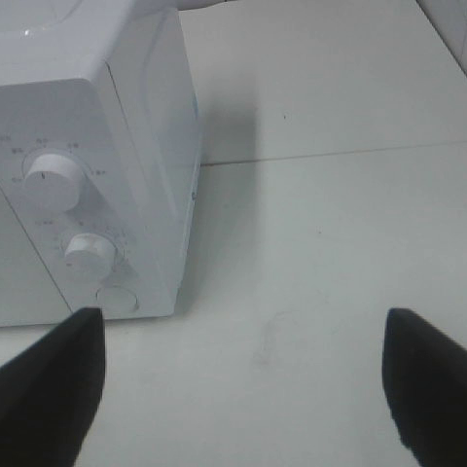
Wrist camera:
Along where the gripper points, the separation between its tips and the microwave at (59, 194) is 0.215 m.
